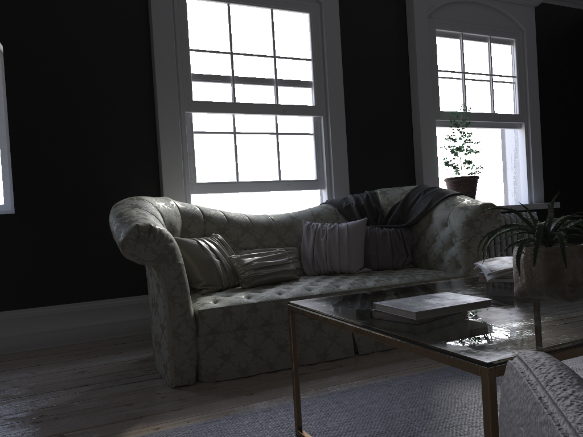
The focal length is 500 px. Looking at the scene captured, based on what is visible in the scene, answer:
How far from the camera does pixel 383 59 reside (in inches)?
213

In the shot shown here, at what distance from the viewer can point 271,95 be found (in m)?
4.78

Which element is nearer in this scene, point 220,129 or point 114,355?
point 114,355

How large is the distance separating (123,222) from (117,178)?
1.54 metres

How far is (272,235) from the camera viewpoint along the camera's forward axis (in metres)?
4.11

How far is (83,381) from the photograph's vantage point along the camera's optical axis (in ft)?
10.1

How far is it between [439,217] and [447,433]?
224 centimetres

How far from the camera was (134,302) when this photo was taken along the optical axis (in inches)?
170

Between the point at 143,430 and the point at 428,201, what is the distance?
2.83 meters

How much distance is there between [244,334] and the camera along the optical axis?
301 cm

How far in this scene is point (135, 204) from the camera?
3229 millimetres

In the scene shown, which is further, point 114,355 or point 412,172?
point 412,172

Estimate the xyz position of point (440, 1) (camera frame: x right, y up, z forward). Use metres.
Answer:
(1.65, 2.50, 5.56)

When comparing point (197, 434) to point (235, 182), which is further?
point (235, 182)

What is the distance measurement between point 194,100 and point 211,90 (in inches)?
7.5

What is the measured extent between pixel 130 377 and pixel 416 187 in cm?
273

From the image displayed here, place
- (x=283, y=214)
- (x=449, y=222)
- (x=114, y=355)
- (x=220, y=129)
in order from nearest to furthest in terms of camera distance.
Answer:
(x=114, y=355) → (x=449, y=222) → (x=283, y=214) → (x=220, y=129)

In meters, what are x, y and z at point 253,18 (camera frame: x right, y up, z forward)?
(-0.35, 1.96, 4.71)

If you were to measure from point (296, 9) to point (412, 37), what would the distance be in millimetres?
1392

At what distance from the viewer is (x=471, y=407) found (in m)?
2.29

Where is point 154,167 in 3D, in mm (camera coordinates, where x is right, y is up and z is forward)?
(-1196, 533, 4408)

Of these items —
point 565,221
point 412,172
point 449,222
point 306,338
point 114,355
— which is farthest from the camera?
point 412,172

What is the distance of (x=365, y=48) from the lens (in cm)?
532
